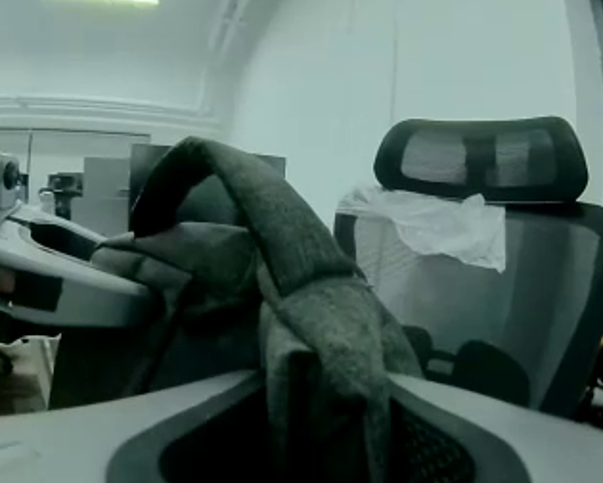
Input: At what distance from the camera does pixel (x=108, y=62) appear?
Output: 122 inches
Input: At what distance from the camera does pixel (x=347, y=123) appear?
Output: 49 inches
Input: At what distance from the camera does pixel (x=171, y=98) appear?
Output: 147 inches
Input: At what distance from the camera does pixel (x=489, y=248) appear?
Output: 16 inches
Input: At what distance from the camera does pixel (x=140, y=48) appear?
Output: 125 inches
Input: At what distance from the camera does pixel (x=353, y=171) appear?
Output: 47 inches
